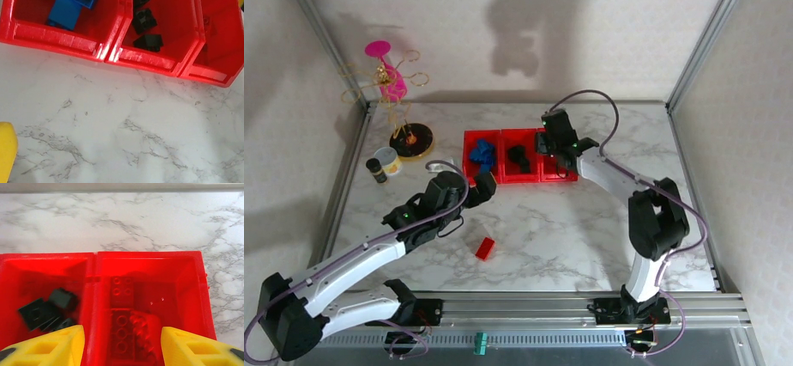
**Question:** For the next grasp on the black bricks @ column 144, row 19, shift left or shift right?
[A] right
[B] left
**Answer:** [A] right

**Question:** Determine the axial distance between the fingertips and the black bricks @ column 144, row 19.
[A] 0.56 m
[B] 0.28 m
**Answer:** [B] 0.28 m

